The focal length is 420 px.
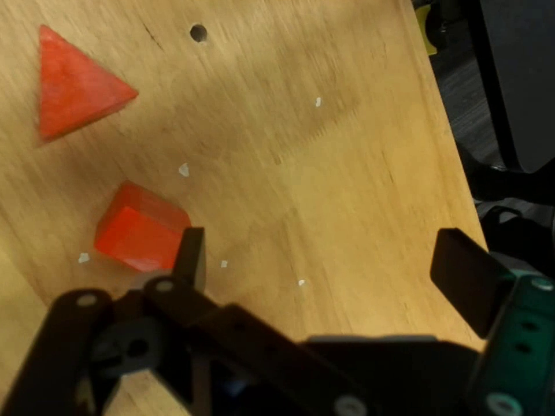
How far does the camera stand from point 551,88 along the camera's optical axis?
0.407 m

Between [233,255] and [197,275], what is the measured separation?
150mm

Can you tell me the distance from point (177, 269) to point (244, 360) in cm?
5.0

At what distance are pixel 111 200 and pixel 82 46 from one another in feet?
0.281

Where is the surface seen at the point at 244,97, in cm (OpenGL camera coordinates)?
(-2.1, 7.0, -26.8)

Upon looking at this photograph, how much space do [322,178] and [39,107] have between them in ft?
0.599

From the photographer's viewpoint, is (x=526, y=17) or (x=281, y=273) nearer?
(x=281, y=273)

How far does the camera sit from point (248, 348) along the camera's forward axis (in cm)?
8.4

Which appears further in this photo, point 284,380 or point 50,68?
point 50,68

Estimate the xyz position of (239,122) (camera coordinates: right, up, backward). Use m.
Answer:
(-0.025, 0.054, -0.268)

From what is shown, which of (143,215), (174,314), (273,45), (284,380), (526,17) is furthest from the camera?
(526,17)

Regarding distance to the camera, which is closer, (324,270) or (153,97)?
(153,97)

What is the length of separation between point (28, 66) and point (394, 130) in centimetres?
24.6

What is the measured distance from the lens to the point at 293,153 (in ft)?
0.951

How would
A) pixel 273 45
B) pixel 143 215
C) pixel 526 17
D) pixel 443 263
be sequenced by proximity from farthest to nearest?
pixel 526 17 → pixel 273 45 → pixel 143 215 → pixel 443 263

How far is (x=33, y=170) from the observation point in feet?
0.718

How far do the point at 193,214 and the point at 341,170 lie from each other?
0.113 metres

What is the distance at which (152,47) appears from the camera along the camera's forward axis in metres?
0.240

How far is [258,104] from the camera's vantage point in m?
0.273

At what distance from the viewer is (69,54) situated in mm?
217

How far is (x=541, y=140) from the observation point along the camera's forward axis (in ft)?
1.345

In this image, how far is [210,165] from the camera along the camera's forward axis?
263mm

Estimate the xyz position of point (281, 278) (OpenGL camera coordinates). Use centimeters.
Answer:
(0.3, -4.9, -29.5)
